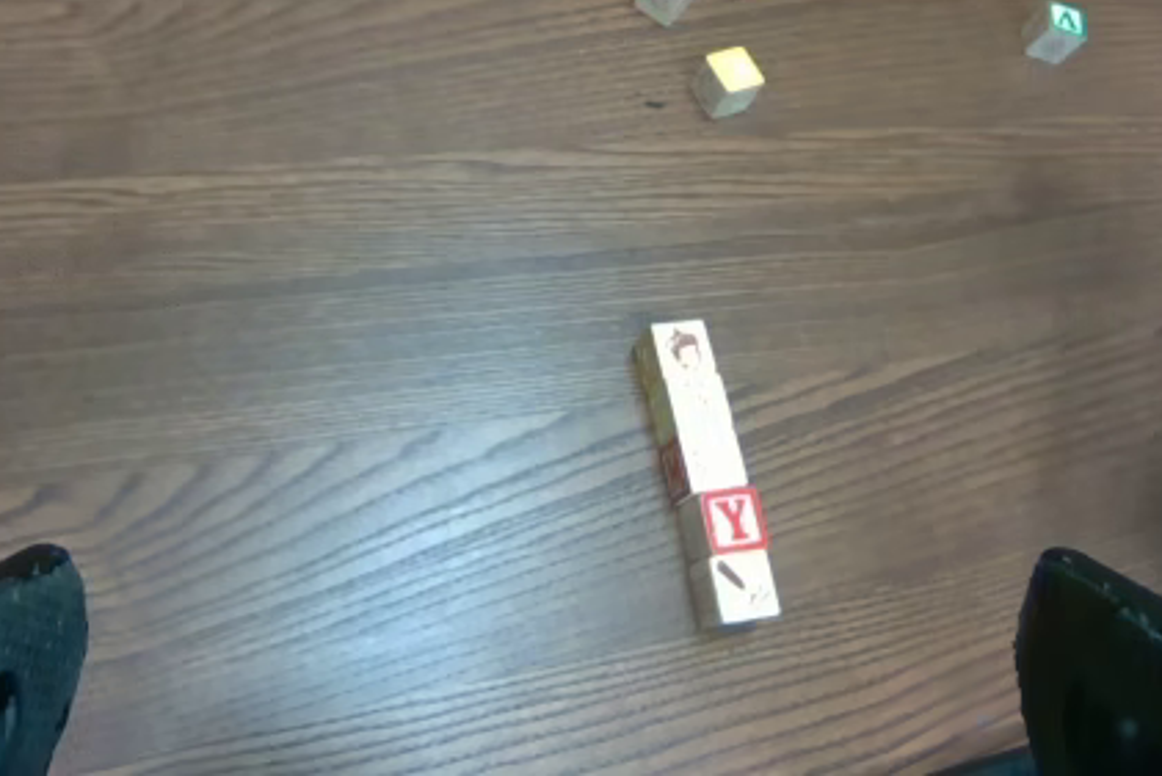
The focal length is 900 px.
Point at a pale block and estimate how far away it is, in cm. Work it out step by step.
Pixel: (735, 592)
Edges: (693, 597), (774, 581)
Span in the image = √((774 − 693)² + (597 − 581)²) = 83 px
Actual span ≈ 3.9 cm
Depth = focal length × actual span / span in the image = 900 × 3.9 / 83 = 42.3 cm
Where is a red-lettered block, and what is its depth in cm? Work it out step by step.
Pixel: (721, 523)
Edges: (682, 529), (761, 516)
Span in the image = √((761 − 682)² + (529 − 516)²) = 80 px
Actual span ≈ 3.9 cm
Depth = focal length × actual span / span in the image = 900 × 3.9 / 80 = 43.9 cm
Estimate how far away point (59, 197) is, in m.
0.459
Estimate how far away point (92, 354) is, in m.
0.429
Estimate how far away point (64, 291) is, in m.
0.438
